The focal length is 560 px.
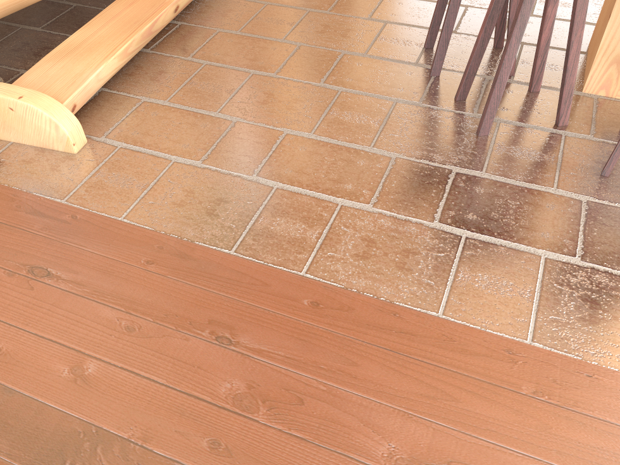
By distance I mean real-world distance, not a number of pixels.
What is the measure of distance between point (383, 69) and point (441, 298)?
158 centimetres

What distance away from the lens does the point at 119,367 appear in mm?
1841

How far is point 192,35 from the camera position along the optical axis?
135 inches

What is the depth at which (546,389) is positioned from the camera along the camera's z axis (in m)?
1.75

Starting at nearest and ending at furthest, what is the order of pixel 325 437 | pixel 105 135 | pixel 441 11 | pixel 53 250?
pixel 325 437 < pixel 53 250 < pixel 105 135 < pixel 441 11

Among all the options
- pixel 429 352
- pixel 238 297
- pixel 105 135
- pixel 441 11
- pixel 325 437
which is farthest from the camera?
pixel 441 11

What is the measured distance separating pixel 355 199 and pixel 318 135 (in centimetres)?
48

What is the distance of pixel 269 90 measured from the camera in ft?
9.77

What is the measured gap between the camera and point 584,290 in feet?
6.60

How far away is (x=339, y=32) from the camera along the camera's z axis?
11.2ft

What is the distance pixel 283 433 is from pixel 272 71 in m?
2.08

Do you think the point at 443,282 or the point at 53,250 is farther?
the point at 53,250

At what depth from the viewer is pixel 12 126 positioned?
8.64ft

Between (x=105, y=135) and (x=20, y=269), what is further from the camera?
(x=105, y=135)

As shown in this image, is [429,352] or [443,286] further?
[443,286]

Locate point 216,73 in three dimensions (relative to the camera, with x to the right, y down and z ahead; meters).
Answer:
(-0.52, -0.88, 3.11)

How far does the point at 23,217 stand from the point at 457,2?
225cm

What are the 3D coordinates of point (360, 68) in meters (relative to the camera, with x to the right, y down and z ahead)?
(0.28, -0.91, 3.11)

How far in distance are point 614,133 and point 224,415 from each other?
7.19ft

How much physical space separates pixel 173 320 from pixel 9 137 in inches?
56.6

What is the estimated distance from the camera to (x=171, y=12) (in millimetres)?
3320

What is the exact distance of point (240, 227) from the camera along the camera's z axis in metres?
2.28

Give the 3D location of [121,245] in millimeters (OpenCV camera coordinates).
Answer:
(-749, 53, 2223)
